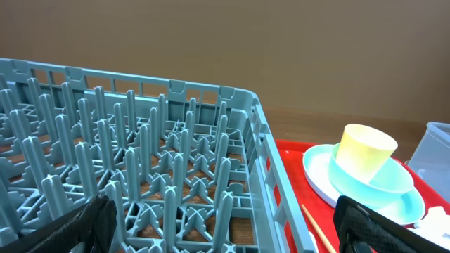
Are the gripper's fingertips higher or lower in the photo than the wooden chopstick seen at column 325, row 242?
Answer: Higher
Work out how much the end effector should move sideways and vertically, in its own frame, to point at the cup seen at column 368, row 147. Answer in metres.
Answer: right: 0.208, down: 0.099
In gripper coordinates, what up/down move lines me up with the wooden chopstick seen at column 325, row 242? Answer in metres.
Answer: down: 0.181
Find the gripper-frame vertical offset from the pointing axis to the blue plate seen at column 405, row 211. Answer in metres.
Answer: down: 0.181
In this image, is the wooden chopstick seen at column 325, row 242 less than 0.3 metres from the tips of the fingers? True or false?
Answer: True
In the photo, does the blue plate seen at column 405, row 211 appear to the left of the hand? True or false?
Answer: False
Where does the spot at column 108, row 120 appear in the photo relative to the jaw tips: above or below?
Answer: Above
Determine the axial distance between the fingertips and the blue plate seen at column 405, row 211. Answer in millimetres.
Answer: 170
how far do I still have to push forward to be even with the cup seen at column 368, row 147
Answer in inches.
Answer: 8.4
